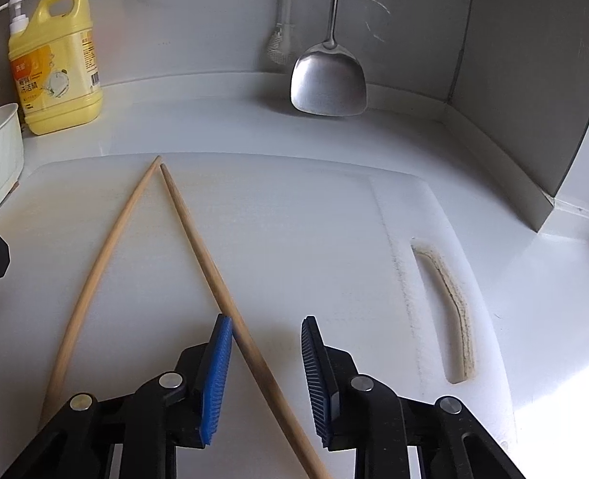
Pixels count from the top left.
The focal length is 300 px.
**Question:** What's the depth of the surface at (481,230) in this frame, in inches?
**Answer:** 9.0 inches

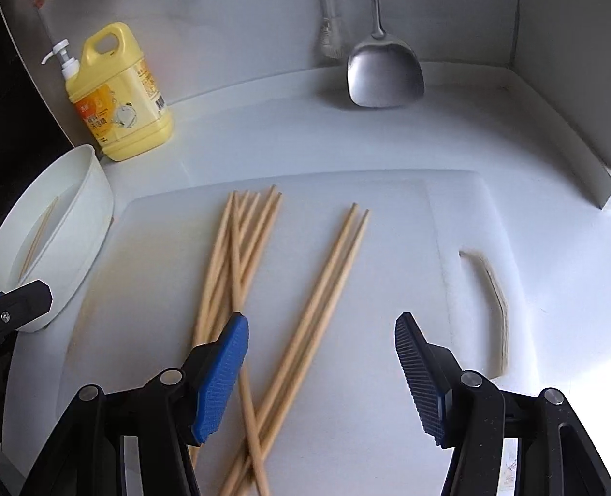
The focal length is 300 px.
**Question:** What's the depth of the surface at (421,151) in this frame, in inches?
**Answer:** 11.1 inches

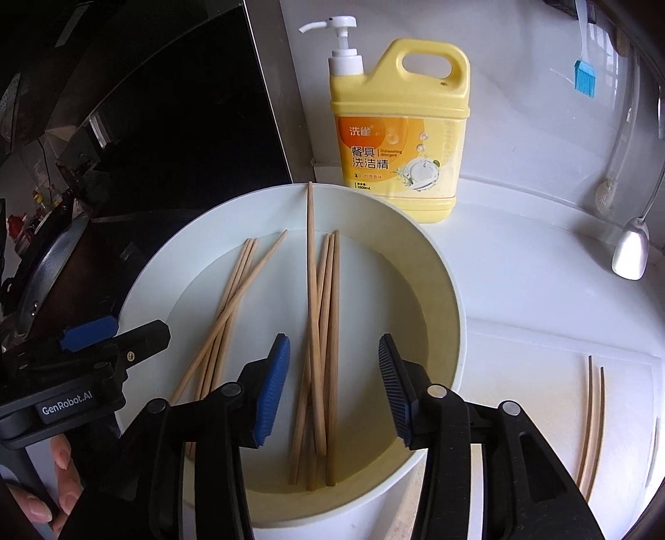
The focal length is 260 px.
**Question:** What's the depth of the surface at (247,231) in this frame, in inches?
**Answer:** 11.1 inches

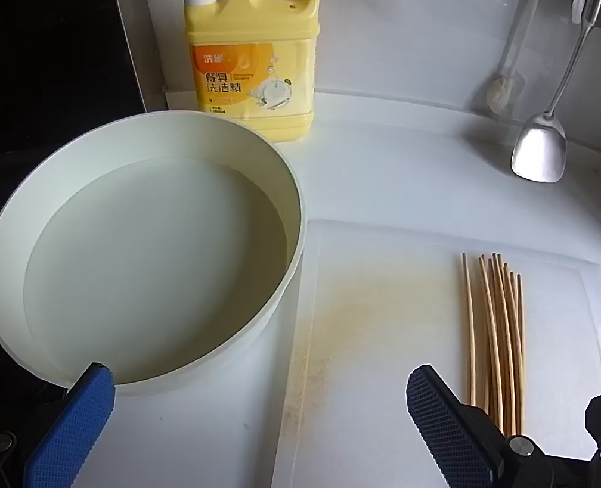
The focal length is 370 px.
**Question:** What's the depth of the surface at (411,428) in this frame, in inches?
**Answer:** 9.7 inches

